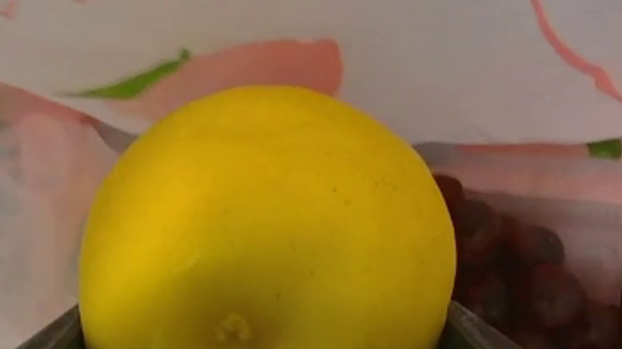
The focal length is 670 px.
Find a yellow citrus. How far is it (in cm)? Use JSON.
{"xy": [266, 279], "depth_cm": 11.3}
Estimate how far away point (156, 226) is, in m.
0.12
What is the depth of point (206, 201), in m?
0.11
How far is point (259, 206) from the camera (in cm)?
11.3
